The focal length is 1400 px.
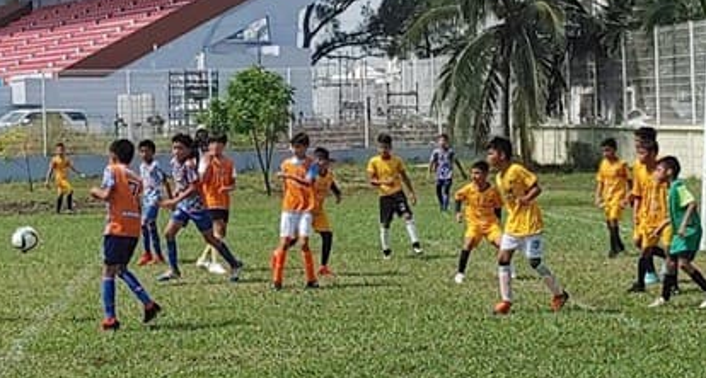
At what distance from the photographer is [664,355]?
9888mm

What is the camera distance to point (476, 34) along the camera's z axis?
33.3 m

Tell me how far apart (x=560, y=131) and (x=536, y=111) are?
5.44m

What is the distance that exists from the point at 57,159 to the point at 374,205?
6343mm

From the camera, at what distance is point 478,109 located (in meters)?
33.3

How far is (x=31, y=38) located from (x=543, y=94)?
90.6ft

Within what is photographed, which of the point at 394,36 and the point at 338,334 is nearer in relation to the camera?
the point at 338,334

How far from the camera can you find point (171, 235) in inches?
590

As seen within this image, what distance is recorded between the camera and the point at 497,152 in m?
12.2

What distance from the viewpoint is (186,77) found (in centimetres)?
3918

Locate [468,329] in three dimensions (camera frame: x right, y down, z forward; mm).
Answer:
(900, 1102, 11102)

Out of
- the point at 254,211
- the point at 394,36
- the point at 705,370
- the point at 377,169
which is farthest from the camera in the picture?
the point at 394,36

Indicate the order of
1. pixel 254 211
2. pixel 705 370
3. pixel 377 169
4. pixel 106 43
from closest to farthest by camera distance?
pixel 705 370
pixel 377 169
pixel 254 211
pixel 106 43

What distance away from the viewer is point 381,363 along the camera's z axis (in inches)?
382

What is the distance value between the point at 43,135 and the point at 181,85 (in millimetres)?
4603

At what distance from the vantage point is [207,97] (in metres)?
38.9

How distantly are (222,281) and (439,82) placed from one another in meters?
20.2

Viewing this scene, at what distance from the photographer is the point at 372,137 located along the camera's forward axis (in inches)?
1564

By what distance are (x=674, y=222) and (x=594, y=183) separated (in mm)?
19348

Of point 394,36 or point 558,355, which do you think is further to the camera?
point 394,36

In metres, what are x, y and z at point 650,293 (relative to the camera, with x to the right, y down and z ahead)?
(2.75, 0.97, 13.22)

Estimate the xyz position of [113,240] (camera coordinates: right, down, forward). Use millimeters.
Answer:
(-1925, 419, 11213)

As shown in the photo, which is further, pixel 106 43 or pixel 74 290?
pixel 106 43
